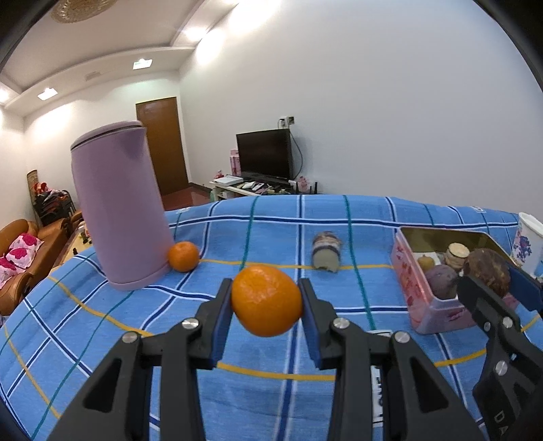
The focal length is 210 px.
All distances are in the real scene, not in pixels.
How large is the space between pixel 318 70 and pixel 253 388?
5.860 feet

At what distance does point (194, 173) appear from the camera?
393.5cm

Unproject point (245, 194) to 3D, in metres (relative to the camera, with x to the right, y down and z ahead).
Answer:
(-0.179, -0.344, 1.867)

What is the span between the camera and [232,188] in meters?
2.050

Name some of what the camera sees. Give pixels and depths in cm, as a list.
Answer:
- tall lilac canister (119, 210): 21.7 cm
- orange (266, 300): 9.2 cm
- box (431, 315): 13.5 cm
- blue checked cloth (272, 390): 12.7 cm

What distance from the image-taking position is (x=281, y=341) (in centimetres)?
17.3

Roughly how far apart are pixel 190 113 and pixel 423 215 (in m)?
4.098

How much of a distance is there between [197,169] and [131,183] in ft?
12.764

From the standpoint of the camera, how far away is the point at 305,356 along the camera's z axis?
155 mm

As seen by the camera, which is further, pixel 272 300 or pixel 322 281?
pixel 322 281

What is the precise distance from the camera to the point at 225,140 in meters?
2.587

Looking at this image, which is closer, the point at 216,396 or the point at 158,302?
the point at 216,396

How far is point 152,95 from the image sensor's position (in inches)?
123.02

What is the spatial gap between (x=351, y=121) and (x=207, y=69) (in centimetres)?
252.2

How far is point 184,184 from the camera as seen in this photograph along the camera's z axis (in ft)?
13.834

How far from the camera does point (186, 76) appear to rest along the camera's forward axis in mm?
2974

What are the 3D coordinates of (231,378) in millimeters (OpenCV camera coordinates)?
(-28, 121, 139)

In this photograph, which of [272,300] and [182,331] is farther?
[272,300]
